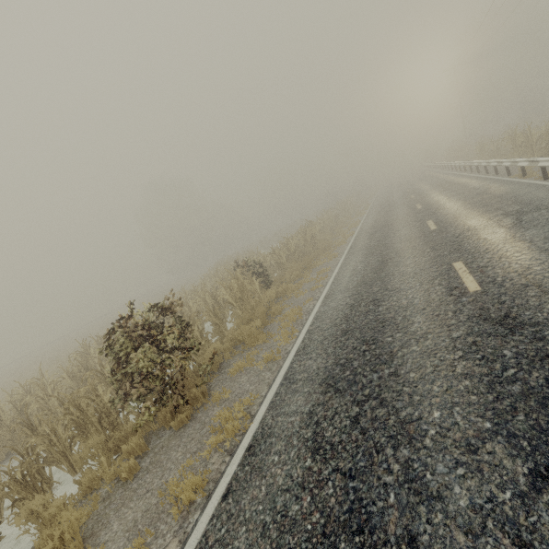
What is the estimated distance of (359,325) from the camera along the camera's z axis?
608cm

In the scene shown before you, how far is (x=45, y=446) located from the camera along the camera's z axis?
19.9ft

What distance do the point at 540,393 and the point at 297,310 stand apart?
6.80 metres

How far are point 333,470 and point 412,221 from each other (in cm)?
1240

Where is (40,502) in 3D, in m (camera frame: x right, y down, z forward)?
(-3.93, 3.82, 4.82)

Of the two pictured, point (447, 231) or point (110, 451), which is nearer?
point (110, 451)

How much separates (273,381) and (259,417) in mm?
1071

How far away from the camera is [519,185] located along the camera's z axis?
11402 millimetres

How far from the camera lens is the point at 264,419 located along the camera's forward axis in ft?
15.1

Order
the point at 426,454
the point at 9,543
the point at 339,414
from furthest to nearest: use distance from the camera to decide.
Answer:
the point at 9,543, the point at 339,414, the point at 426,454

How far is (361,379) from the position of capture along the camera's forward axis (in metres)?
4.37

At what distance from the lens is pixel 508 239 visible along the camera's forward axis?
678 centimetres

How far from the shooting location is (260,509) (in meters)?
3.11

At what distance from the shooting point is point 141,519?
13.1 ft

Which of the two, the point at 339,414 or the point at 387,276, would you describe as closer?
the point at 339,414

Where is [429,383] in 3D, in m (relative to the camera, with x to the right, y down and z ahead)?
(1.93, 1.36, 3.68)

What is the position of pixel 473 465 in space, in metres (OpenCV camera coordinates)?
(1.73, 1.66, 2.55)

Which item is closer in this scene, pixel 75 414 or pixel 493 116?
pixel 75 414

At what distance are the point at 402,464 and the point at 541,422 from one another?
1.28m

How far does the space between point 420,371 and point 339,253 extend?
37.7ft

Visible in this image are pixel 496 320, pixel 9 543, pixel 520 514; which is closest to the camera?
pixel 520 514
